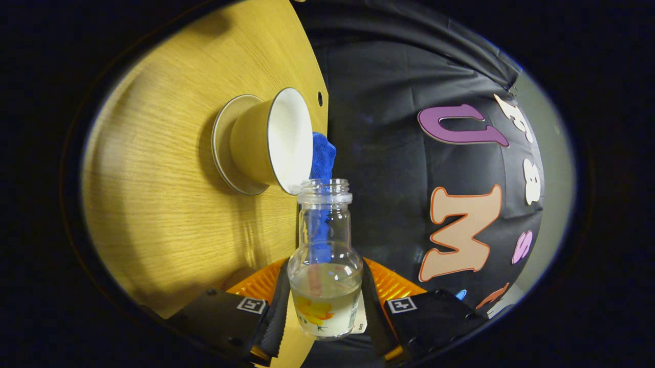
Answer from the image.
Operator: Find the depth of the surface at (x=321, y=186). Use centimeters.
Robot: 11.0 cm
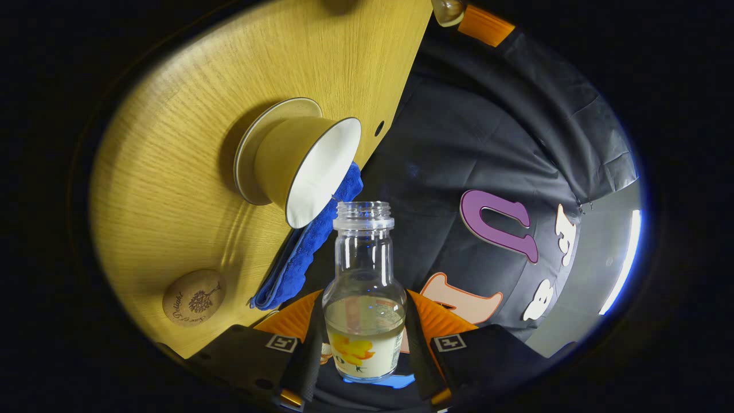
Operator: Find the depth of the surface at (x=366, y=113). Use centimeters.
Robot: 32.5 cm
